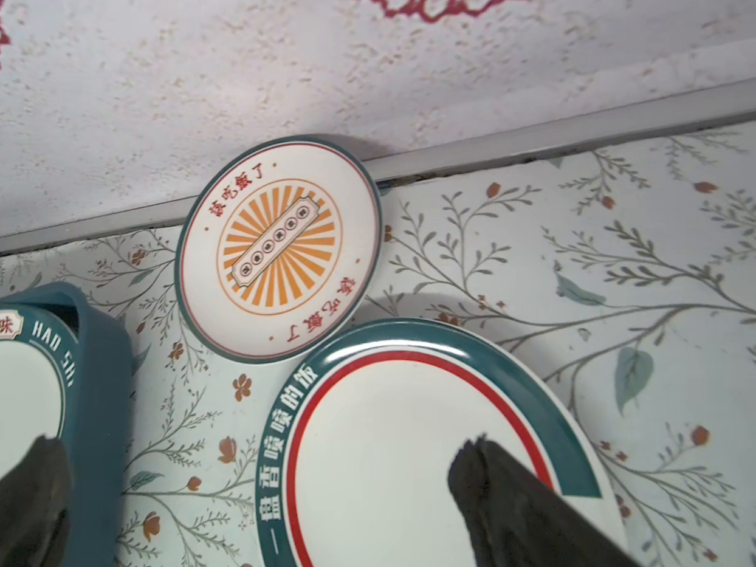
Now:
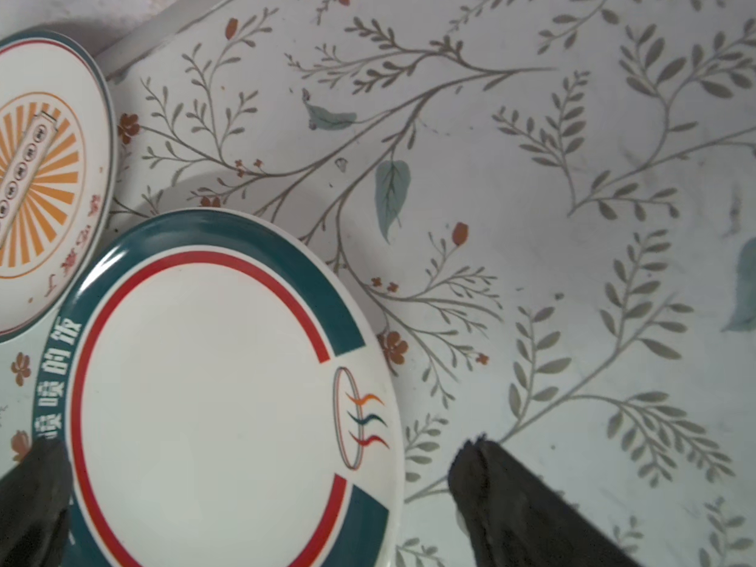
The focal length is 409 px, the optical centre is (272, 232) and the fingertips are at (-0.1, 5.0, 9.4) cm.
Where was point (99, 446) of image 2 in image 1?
[310, 480]
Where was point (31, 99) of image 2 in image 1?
[300, 184]
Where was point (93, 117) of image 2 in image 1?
[357, 218]
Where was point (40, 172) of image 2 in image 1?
[297, 241]
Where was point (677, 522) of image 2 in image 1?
out of view
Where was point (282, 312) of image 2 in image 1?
[511, 437]
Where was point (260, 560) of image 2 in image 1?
out of view
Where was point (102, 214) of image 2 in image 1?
[358, 297]
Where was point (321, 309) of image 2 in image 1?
[554, 450]
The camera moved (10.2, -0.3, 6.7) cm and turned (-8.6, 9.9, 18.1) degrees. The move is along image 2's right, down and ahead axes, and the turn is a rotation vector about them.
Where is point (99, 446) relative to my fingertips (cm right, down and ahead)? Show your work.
Same point in image 1: (310, 480)
Lens distortion: small
With the camera's turn undone = (310, 480) rotated by (8.6, -9.9, -18.1) degrees = (300, 389)
Shift in x = 300 - 99 = 201 px
Pixels from centre = 300 - 272 = 28 px
Depth = (focal length × move right - pixels from centre × move ahead) / shift = (409 × 10.2 - 28 × 6.7) / 201 = (4171.8 - 187.6) / 201 = 3984.2 / 201 = 19.8 cm
Right of the camera ≈ -8.4 cm
Down from the camera ≈ 9.7 cm
From the fingertips = (right, down, depth) - fingertips = (-8.4, 9.7, 19.8) - (-0.1, 5.0, 9.4) = (-8.3, 4.7, 10.4) cm
Would the fingertips close on that exact spot? no
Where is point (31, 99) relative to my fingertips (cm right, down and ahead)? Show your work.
Same point in image 1: (300, 184)
Lens distortion: small
With the camera's turn undone = (300, 184) rotated by (8.6, -9.9, -18.1) degrees = (203, 125)
Shift in x = 203 - 31 = 172 px
Pixels from centre = 203 - 272 = -69 px
Depth = (focal length × move right - pixels from centre × move ahead) / shift = (409 × 10.2 - (-69) × 6.7) / 172 = (4171.8 - (-462.3)) / 172 = 4634.1 / 172 = 26.9 cm
Right of the camera ≈ -15.9 cm
Down from the camera ≈ -8.2 cm
From the fingertips = (right, down, depth) - fingertips = (-15.9, -8.2, 26.9) - (-0.1, 5.0, 9.4) = (-15.8, -13.2, 17.5) cm
Would the fingertips close on that exact spot? no
